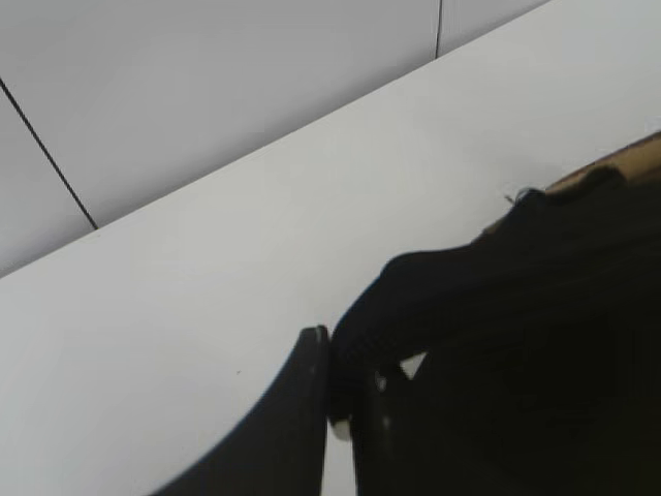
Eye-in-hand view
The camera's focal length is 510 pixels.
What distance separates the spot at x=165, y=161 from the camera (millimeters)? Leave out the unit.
460

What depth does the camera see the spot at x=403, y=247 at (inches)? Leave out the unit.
15.1

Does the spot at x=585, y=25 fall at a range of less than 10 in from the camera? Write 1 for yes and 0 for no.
0

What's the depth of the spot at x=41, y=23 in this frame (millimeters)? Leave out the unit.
351

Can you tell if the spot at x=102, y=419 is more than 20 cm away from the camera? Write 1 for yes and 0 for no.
1

